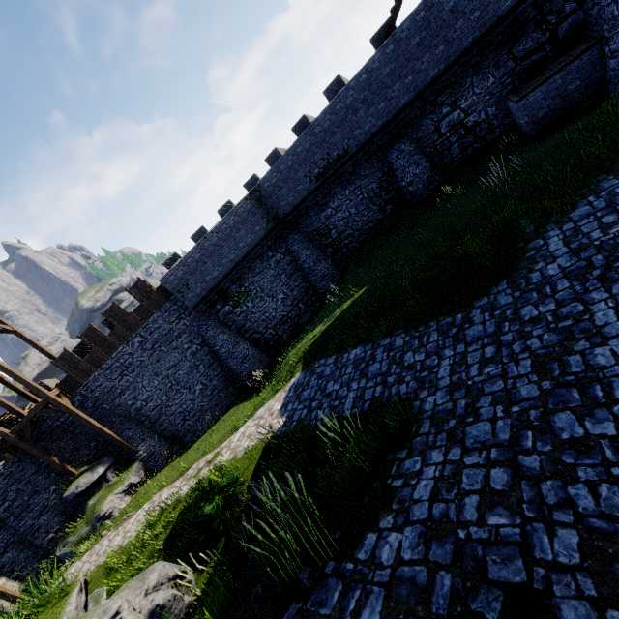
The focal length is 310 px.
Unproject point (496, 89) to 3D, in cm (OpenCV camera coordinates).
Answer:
(847, -995, 1400)

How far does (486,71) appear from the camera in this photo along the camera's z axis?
13719 mm

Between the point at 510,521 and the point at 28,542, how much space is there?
86.0 feet

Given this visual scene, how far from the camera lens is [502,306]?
6883 millimetres

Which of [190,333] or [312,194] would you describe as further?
[190,333]

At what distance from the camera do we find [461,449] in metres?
4.62

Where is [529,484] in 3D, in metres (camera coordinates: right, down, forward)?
(2.61, 2.07, 3.68)

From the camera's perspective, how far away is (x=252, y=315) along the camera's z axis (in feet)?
70.9

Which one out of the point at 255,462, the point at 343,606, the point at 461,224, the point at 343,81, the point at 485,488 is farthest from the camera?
the point at 343,81

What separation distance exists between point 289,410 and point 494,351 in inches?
255

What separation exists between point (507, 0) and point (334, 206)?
36.4 feet

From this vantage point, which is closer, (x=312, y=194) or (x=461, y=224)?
(x=461, y=224)

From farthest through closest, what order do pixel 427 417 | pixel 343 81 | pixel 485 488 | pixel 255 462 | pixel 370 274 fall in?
pixel 343 81 > pixel 370 274 > pixel 255 462 > pixel 427 417 > pixel 485 488

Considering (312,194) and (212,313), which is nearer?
(312,194)

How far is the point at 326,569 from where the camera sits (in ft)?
13.1

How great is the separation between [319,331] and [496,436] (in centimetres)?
966

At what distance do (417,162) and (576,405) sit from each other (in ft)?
48.5

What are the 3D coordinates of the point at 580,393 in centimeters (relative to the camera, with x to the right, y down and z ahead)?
(374, 115, 427)

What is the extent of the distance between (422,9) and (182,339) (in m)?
20.9

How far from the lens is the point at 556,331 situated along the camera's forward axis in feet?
17.6

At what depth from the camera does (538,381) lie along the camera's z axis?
4.83 m

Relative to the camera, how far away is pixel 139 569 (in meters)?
9.69

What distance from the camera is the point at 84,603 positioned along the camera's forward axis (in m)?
6.93
